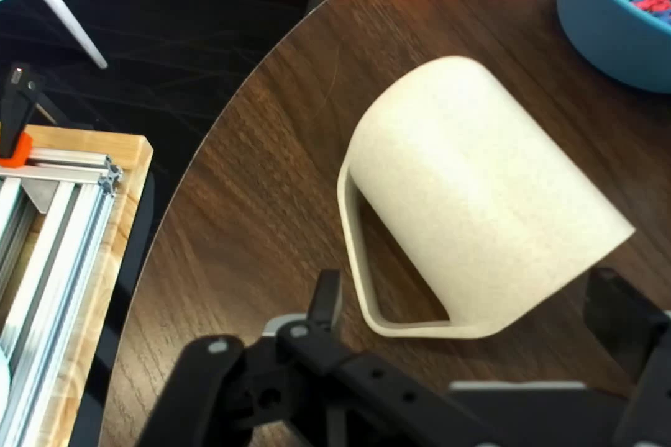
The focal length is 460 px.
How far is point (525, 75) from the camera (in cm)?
27.6
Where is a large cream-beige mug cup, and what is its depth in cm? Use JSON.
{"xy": [478, 193], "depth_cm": 15.5}
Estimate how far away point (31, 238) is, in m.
0.440
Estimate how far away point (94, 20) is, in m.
1.540
